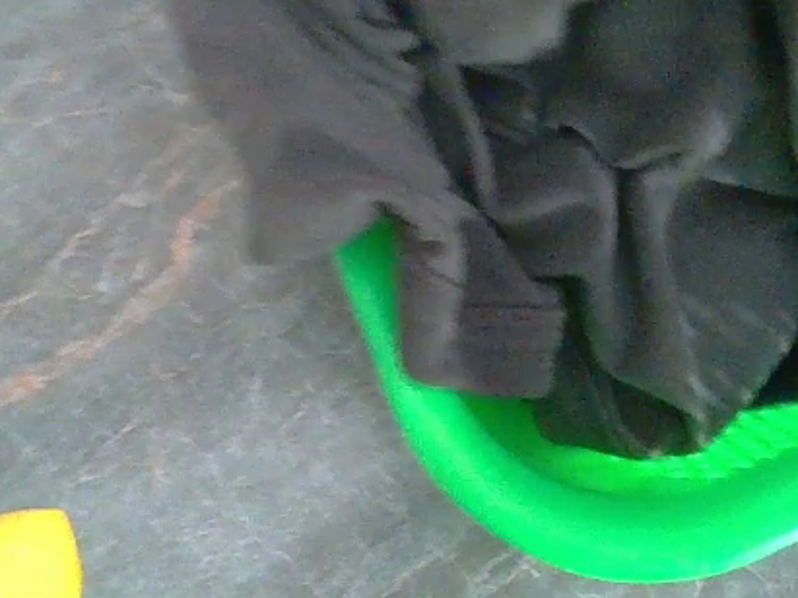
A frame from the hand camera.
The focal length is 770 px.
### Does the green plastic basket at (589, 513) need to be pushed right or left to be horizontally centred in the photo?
Left.

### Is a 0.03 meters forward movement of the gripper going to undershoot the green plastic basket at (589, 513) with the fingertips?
Yep.

